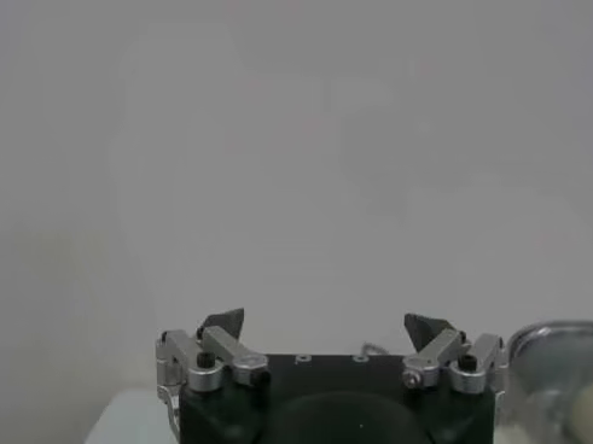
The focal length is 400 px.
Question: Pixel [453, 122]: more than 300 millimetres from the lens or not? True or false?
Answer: true

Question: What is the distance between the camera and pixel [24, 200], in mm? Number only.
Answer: 493

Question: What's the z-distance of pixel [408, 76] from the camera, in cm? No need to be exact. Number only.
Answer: 45

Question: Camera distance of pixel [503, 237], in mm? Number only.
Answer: 511

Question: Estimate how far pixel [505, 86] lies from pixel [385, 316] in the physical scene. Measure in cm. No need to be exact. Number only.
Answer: 32

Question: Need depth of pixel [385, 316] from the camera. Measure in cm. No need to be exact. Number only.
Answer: 54

